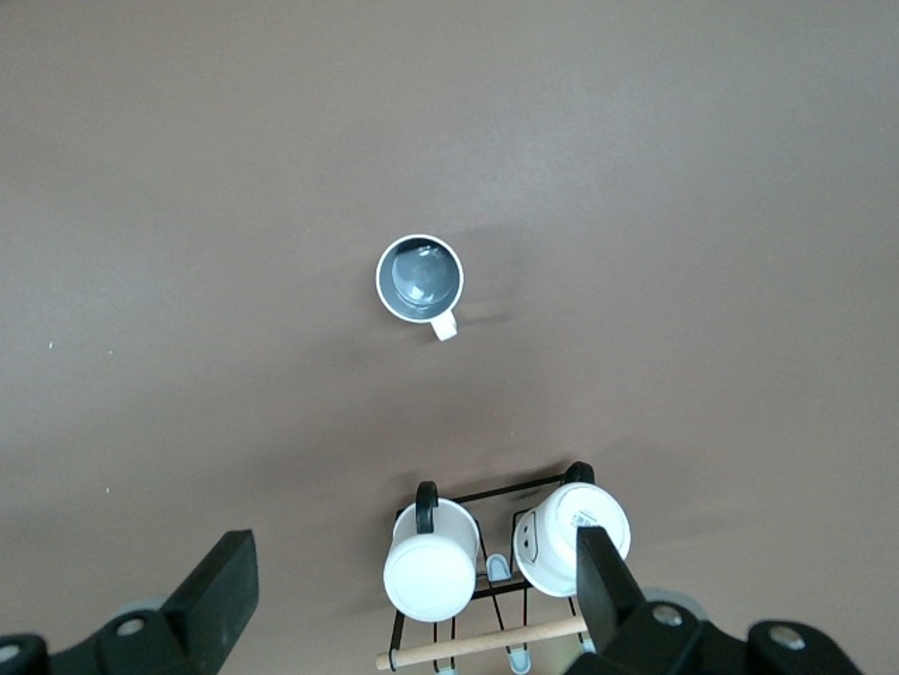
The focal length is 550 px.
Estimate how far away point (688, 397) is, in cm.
62.0
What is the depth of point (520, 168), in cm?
57.8
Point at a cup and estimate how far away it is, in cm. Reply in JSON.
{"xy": [419, 277], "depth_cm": 58.8}
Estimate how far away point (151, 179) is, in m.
0.586
